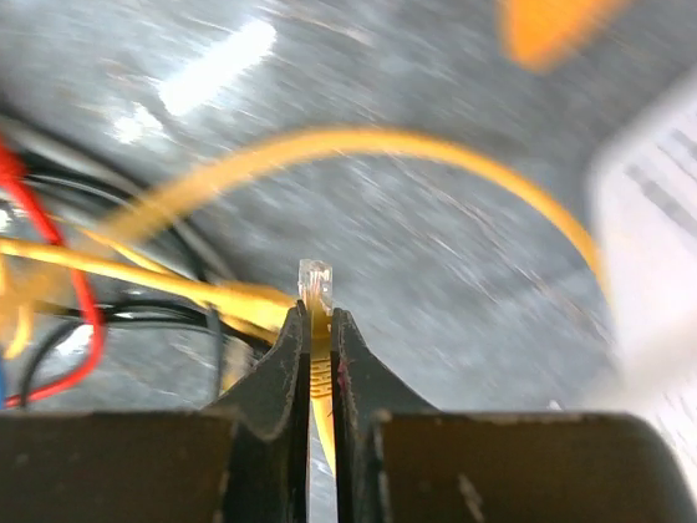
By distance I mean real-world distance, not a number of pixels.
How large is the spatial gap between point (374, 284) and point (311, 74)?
9.7cm

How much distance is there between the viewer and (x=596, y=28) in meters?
0.149

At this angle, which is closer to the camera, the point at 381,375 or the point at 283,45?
the point at 381,375

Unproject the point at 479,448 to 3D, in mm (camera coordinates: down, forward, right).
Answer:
(13, 33, 9)

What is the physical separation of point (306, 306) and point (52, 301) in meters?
0.142

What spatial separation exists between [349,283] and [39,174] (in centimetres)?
12.7

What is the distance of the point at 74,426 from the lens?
33 mm

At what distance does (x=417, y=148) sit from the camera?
175 mm

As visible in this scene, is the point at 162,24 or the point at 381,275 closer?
the point at 162,24

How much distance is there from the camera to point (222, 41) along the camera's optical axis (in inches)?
5.83

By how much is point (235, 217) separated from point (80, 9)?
0.281ft

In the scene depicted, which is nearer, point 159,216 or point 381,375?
point 381,375

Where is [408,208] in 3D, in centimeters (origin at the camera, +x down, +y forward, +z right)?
(-2.1, 19.2, 2.4)

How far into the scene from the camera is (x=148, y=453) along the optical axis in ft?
0.105

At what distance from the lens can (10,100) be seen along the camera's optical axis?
0.157 m

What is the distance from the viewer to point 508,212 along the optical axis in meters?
0.194

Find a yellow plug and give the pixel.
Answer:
(318, 280)

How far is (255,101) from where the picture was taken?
0.161 m
